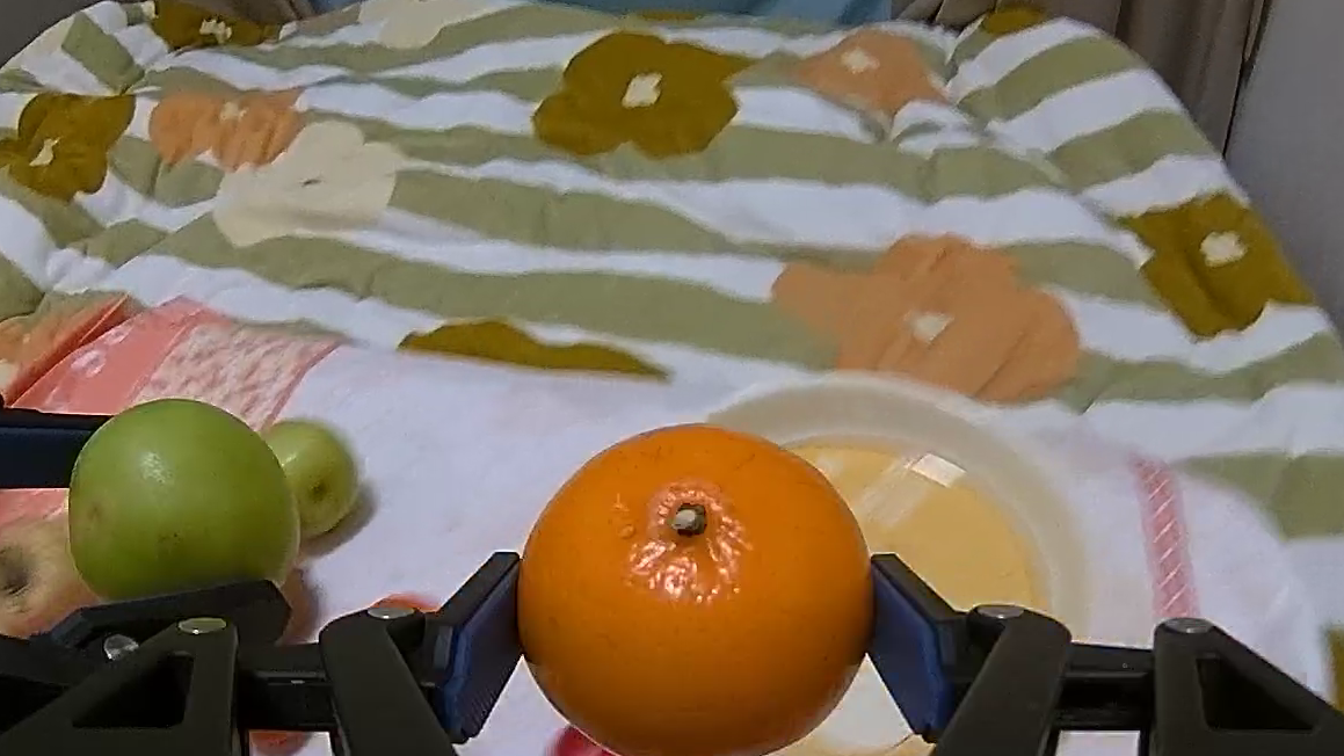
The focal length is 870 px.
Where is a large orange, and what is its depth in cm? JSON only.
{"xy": [691, 596], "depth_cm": 11.6}
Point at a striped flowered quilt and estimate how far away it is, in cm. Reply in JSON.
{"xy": [1001, 215], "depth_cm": 84.4}
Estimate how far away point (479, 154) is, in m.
0.980
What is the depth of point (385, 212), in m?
0.899
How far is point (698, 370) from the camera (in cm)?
72.6
